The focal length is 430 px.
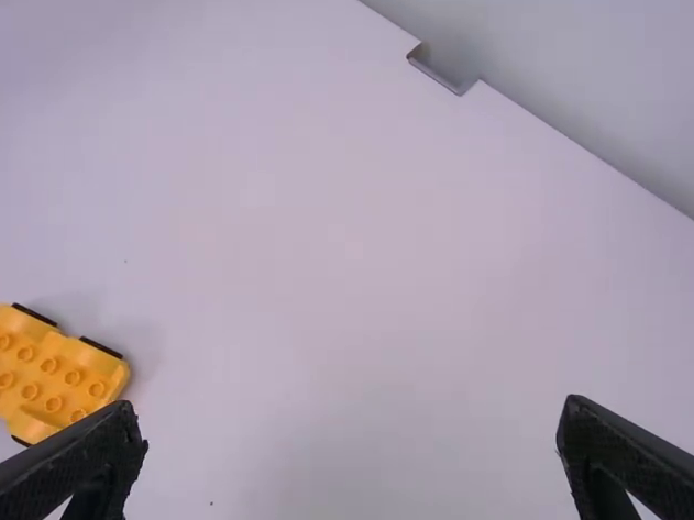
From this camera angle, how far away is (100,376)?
0.799ft

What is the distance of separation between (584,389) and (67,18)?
51.2 cm

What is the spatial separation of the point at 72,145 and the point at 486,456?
14.50 inches

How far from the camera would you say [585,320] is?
1.006 ft

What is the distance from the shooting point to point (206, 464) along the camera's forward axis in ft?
0.82

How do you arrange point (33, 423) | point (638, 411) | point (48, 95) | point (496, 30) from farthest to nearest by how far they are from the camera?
point (496, 30) > point (48, 95) > point (638, 411) > point (33, 423)

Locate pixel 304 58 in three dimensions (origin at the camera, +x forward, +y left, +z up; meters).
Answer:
(0.383, 0.038, 0.179)

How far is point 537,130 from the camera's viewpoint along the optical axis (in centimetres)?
37.4

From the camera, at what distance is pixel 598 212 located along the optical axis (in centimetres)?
34.6

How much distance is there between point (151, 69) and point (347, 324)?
27.3 cm

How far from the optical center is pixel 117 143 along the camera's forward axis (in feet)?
1.09

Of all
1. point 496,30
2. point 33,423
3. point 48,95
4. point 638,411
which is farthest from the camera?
point 496,30

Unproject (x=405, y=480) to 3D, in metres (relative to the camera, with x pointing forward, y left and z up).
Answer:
(0.255, -0.035, -0.132)

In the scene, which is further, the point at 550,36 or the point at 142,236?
the point at 550,36

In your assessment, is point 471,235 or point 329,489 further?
point 471,235

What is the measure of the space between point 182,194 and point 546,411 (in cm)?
29.5

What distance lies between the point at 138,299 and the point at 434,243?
211 millimetres

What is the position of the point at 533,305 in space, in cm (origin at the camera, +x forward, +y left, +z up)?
(30.8, -13.4, -3.2)

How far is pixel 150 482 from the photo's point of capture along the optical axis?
0.24m

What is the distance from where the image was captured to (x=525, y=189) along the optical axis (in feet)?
1.14

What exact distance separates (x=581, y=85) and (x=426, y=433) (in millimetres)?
308

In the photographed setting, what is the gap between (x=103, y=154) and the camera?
326 millimetres

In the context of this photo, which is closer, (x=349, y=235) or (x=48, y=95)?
(x=349, y=235)
